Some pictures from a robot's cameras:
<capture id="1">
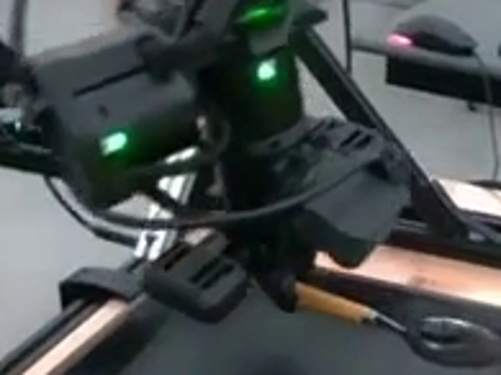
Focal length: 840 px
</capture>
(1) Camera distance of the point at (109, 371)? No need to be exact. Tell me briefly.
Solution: 0.56 meters.
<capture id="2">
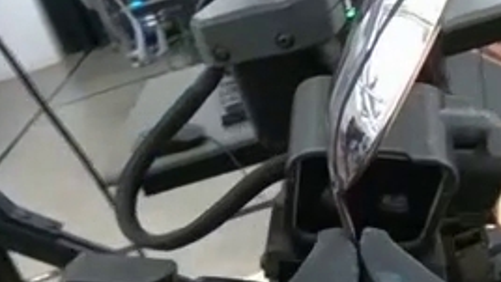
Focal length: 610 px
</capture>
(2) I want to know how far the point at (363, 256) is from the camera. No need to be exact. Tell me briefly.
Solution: Close to 0.09 meters.
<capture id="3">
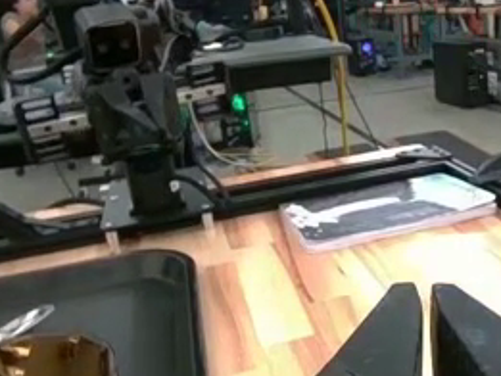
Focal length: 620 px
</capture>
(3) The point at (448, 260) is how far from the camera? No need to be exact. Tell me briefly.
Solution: 0.55 meters from the camera.
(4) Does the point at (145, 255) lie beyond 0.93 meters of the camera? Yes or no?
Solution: no
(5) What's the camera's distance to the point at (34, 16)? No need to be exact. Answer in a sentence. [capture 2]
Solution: It's about 5.53 meters away.
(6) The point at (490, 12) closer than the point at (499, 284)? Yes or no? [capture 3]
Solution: no
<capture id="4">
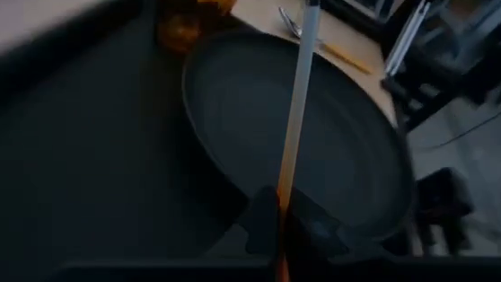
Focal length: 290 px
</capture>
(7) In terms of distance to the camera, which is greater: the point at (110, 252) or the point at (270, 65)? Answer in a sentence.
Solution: It's the point at (270, 65).
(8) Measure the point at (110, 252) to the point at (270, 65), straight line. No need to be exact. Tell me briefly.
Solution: 0.26 meters or so.
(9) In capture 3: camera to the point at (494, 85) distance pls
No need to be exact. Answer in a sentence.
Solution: I'd say 4.84 meters.
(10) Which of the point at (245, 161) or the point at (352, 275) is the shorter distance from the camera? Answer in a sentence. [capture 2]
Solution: The point at (352, 275) sits closer.
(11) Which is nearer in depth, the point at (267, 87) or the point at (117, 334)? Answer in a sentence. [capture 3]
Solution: The nearer one is the point at (117, 334).
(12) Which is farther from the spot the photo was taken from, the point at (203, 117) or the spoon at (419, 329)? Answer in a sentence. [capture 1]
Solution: I think the spoon at (419, 329).
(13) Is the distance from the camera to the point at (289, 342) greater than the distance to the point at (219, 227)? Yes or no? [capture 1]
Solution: yes
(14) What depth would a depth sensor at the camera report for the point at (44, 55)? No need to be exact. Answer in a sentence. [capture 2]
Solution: Its depth is about 5.64 meters.
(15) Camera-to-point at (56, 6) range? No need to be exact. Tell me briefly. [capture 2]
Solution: About 5.46 meters from the camera.
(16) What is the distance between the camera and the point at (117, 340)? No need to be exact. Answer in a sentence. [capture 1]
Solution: The point at (117, 340) sits about 0.58 meters away.
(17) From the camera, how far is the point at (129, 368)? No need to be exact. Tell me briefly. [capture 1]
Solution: Somewhere near 0.56 meters.
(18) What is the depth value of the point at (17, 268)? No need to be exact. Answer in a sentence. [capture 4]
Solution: It's roughly 0.15 meters from the lens.
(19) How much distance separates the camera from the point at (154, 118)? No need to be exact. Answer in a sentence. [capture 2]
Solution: I'd say 1.08 meters.
